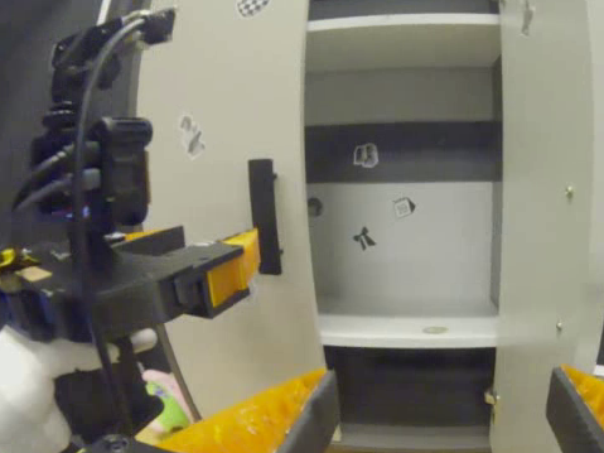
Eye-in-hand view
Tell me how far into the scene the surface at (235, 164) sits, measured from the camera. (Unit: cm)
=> 49.1 cm
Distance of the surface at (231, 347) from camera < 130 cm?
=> Yes
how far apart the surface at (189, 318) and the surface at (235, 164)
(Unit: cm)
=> 26.3 cm
